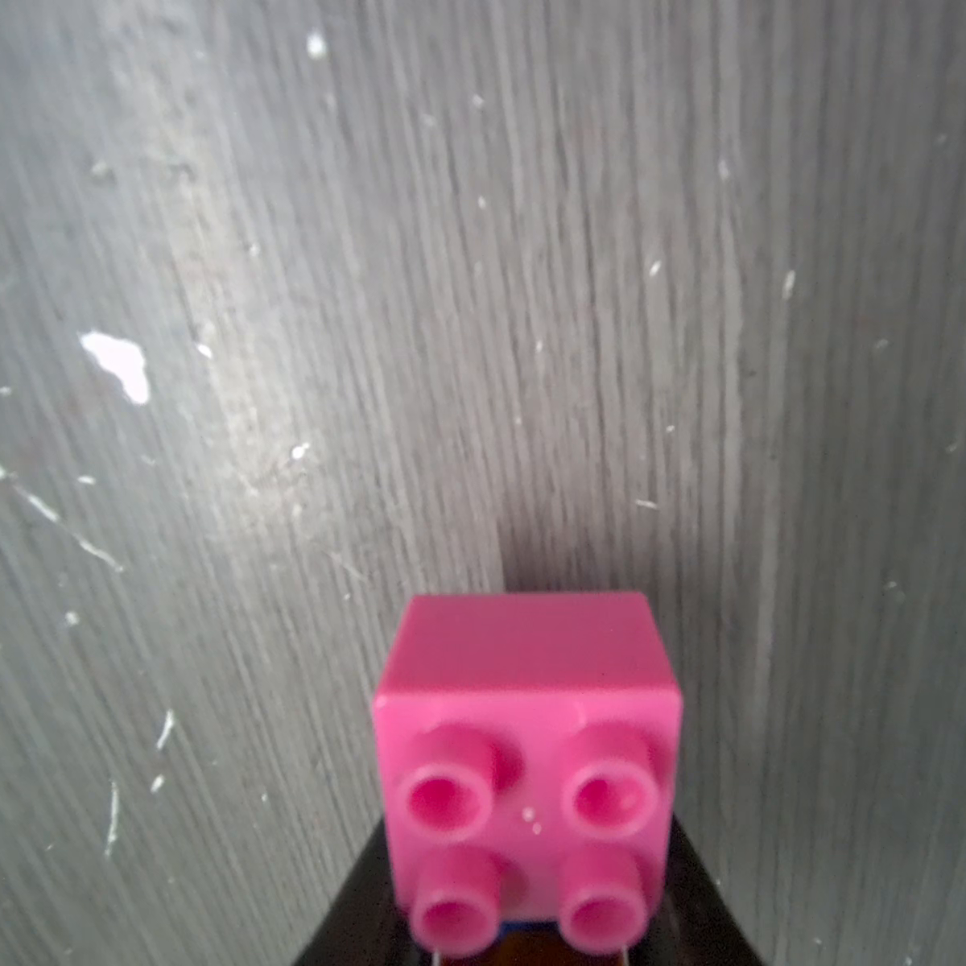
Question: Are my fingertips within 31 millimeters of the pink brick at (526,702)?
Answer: No.

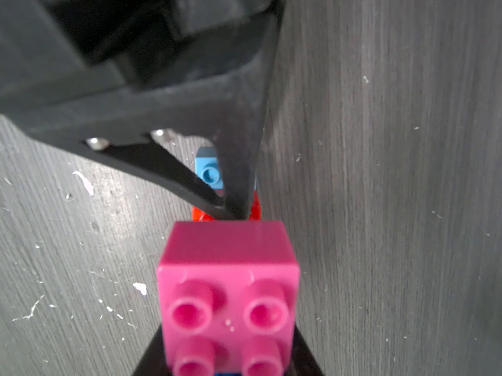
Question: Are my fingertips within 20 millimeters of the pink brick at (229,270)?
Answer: No.

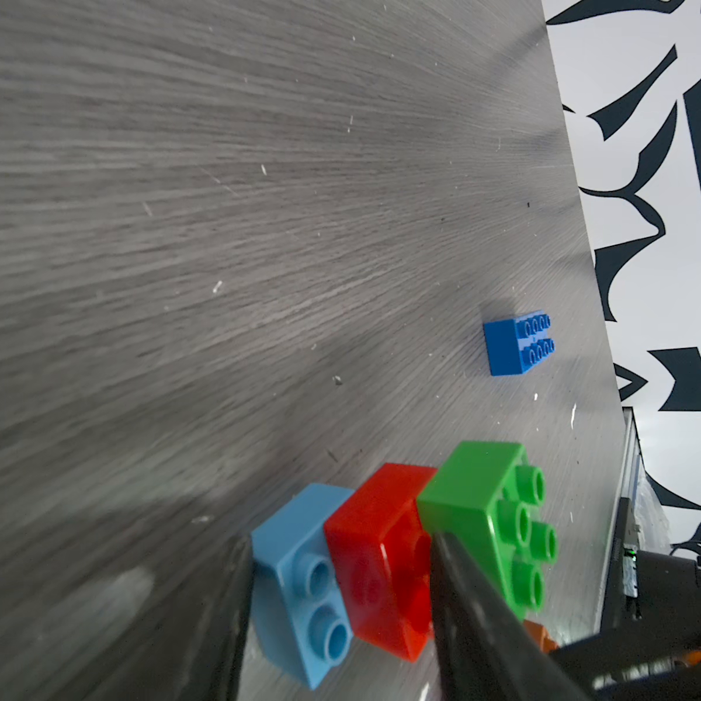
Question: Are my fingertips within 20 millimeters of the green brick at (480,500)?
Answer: No.

